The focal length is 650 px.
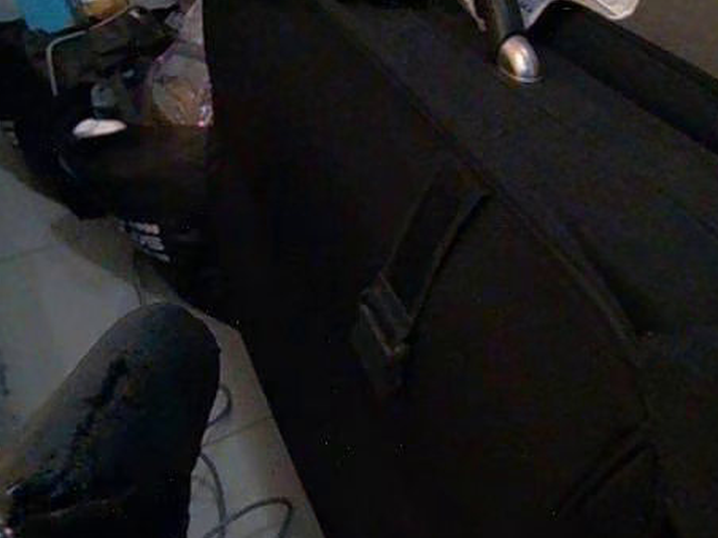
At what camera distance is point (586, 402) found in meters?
0.29

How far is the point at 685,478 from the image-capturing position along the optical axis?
8.6 cm

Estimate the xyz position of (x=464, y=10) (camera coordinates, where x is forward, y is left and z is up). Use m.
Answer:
(0.518, -0.084, 0.206)

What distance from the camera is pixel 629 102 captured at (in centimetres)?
41.0

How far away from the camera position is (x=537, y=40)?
0.47 metres

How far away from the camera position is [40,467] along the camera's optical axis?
0.200 ft

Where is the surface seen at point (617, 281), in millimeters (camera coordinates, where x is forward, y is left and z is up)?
(283, -115, -6)

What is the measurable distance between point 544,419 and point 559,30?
0.29 metres

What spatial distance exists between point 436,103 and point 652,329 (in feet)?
0.59

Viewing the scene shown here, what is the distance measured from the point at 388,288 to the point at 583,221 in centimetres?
14.5

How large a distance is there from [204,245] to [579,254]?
0.80 m

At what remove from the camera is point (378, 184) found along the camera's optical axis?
0.43 meters

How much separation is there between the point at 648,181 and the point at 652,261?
0.07 meters

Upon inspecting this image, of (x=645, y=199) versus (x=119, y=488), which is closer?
(x=119, y=488)

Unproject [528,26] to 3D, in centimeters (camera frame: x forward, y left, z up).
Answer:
(46.3, -12.1, 17.4)

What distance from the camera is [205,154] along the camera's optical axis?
0.94m

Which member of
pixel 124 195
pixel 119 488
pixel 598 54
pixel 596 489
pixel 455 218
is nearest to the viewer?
pixel 119 488

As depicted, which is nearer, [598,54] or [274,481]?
[598,54]

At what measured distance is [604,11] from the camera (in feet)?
1.62

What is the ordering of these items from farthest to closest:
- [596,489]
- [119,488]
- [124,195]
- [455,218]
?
[124,195] > [455,218] > [596,489] > [119,488]

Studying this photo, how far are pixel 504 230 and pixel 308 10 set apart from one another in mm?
264

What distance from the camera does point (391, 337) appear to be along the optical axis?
0.41 metres

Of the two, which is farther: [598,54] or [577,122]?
[598,54]
